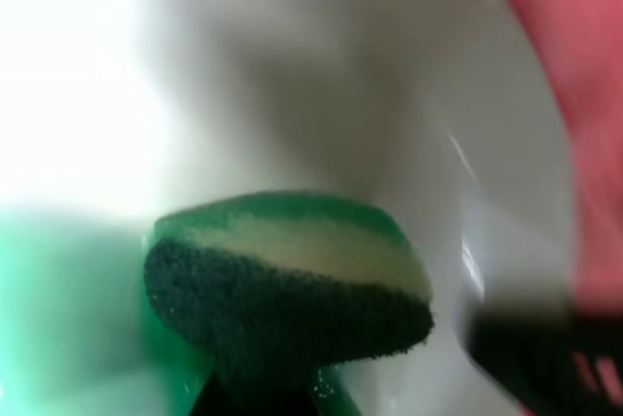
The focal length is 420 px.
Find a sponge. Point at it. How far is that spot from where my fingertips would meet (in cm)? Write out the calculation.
Where the fingertips would meet: pixel (253, 378), depth ≈ 9.5 cm
Sponge: pixel (288, 282), depth ≈ 8.8 cm
Forward = object depth - fingertip depth = 8.8 - 9.5 = -0.7 cm
Right of the fingertips ≈ 0.7 cm
Down from the fingertips ≈ -2.3 cm
Straight-line distance = √(forward² + right² + down²) = √((-0.7)² + 0.7² + (-2.3)²) = 2.5 cm
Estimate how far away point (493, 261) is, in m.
0.111
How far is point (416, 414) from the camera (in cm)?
12.2
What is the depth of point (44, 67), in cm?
6.2
